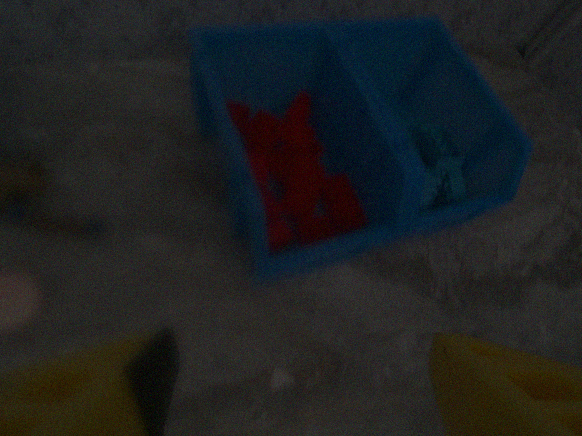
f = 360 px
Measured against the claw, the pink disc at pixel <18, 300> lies left.
